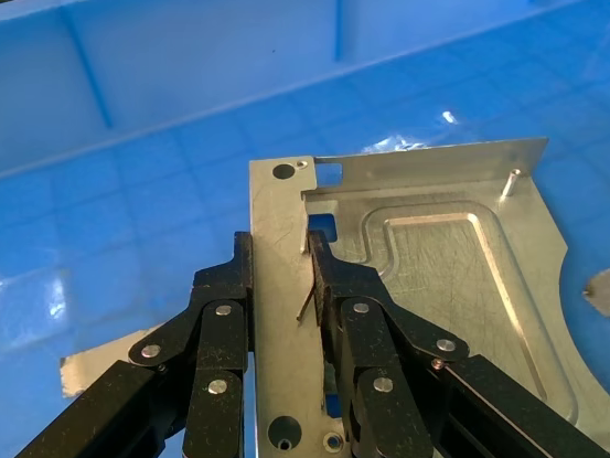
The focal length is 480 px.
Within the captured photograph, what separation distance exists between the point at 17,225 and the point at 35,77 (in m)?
0.101

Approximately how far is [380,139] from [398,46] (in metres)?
0.107

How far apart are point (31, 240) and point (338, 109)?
0.243 metres

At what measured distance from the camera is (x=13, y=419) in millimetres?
224

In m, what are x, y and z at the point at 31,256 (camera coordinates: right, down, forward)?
(-0.177, 0.018, 0.291)

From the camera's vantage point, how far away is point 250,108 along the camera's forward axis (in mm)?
384

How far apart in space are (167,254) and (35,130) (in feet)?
0.479

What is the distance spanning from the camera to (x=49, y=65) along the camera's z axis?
301 millimetres

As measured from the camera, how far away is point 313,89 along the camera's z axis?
0.396 metres

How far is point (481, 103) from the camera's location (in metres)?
0.380

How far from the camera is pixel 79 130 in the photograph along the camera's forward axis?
1.127 ft

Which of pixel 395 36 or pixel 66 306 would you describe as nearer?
pixel 66 306

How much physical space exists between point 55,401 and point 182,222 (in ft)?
0.425

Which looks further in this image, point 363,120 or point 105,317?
point 363,120

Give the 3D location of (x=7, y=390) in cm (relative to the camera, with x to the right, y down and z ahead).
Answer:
(-15.7, 8.5, 23.4)

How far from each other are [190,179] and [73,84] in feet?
0.341

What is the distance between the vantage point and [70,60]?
0.999ft

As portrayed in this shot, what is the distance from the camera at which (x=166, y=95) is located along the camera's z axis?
0.353 m

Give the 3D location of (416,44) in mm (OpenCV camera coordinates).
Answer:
(92, -155, 420)

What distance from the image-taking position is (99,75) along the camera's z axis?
320 millimetres
